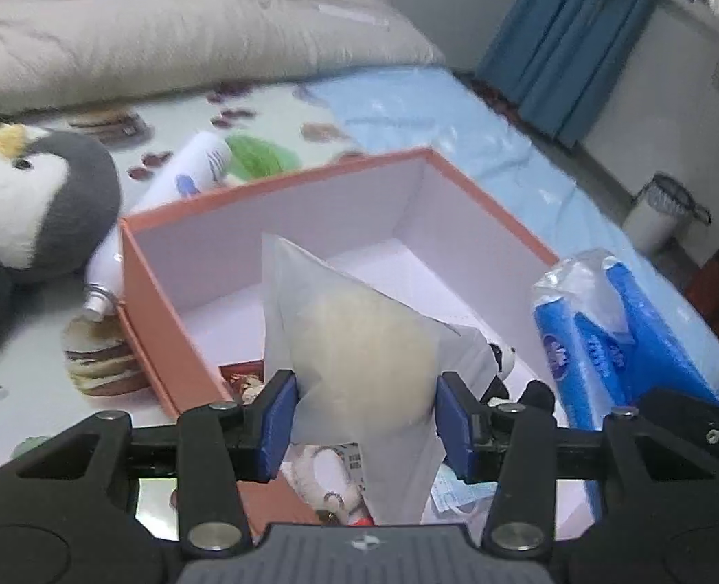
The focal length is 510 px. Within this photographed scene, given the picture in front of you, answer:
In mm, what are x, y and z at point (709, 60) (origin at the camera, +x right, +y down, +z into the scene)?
(1474, -952, 1623)

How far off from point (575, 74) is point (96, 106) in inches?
82.72

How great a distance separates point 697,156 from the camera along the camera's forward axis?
5.956ft

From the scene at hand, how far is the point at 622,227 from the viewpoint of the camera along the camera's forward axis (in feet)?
6.573

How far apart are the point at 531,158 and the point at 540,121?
63.12 inches

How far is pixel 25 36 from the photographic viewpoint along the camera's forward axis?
47.4 cm

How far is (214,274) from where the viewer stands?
41.1 cm

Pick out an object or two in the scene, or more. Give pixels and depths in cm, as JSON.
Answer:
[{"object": "orange box", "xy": [150, 286], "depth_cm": 28.9}, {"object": "white tube", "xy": [193, 169], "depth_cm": 45.9}]

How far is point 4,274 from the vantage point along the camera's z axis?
1.053ft

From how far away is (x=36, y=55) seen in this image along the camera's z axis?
46.1 centimetres

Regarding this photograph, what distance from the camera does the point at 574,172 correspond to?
85.93 inches

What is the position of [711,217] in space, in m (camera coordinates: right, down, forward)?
(1.523, -0.302, 1.827)

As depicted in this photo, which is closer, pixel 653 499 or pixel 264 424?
pixel 653 499

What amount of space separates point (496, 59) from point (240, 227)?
2.337m

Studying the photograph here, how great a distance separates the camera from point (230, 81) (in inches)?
25.83

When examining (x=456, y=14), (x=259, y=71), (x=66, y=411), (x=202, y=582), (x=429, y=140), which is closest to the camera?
(x=202, y=582)

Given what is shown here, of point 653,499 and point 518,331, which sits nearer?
point 653,499

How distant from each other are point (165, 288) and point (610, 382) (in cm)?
31.8
